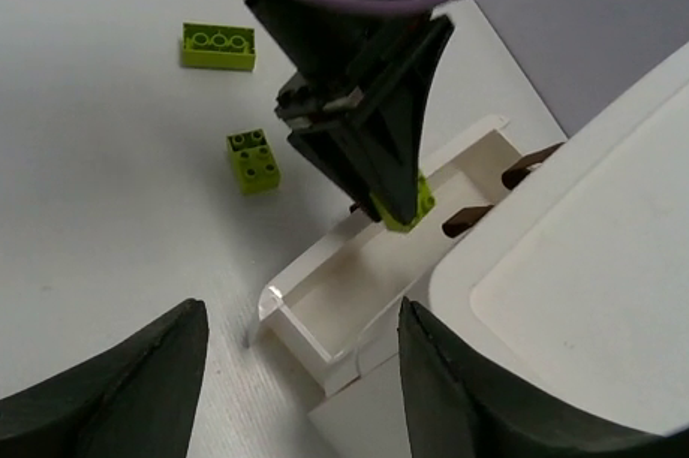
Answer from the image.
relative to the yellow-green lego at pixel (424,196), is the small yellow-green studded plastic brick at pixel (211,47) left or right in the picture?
Left
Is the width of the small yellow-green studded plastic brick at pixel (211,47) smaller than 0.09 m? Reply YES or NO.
YES
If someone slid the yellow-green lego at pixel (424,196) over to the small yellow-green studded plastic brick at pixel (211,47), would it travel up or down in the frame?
Up
